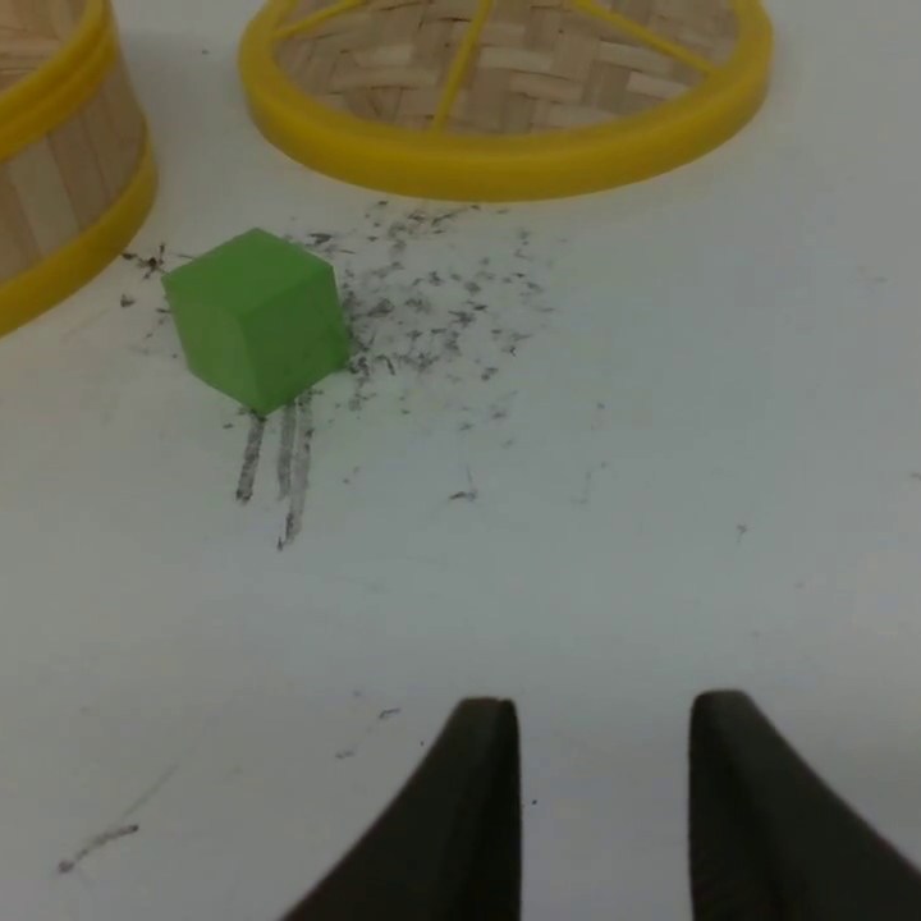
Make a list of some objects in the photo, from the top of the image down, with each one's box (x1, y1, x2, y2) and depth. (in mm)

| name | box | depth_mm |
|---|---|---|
| yellow woven basket lid | [242, 0, 771, 200] | 427 |
| green cube | [162, 230, 349, 416] | 318 |

